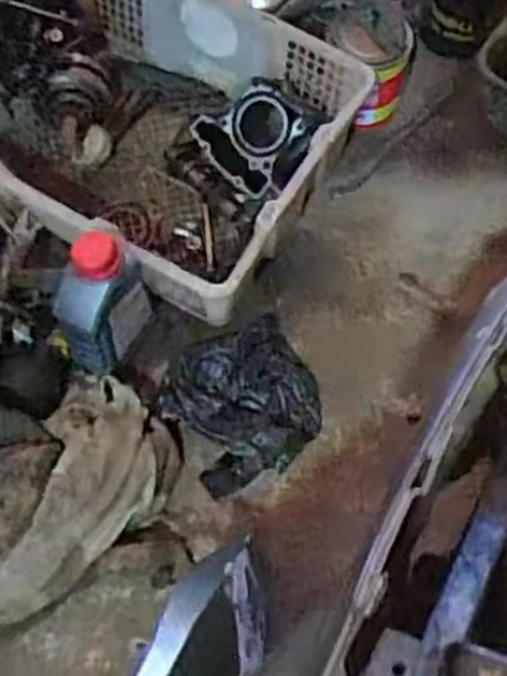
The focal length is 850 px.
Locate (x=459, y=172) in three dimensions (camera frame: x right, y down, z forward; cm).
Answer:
(27.8, -22.4, 113.6)

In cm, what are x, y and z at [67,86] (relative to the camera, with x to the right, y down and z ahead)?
(-24.2, -32.7, 110.3)

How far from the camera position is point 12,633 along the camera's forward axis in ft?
2.980

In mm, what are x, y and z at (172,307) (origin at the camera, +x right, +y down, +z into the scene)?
(-103, -39, 1084)

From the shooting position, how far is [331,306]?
41.76 inches

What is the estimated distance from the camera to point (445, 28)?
3.807 feet

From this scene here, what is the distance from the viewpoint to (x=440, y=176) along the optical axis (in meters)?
1.139

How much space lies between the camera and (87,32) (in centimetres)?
114.3

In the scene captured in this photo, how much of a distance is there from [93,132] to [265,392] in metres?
0.435

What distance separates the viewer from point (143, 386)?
101.2cm

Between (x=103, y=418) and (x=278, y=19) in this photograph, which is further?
(x=278, y=19)

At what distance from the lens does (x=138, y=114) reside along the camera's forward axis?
115.9cm

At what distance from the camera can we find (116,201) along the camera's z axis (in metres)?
1.144

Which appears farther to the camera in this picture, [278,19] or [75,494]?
[278,19]

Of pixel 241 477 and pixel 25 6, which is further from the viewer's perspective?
pixel 25 6

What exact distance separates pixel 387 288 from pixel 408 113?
27.0 centimetres

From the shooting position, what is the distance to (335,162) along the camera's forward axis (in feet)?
3.773

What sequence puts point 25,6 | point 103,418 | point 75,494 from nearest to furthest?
point 75,494 → point 103,418 → point 25,6

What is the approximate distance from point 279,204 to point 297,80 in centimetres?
22.8

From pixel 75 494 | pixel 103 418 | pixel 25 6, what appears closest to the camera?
pixel 75 494

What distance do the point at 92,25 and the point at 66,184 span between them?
22.0 cm

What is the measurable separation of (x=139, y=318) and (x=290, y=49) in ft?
1.254

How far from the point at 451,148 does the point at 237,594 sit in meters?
0.692
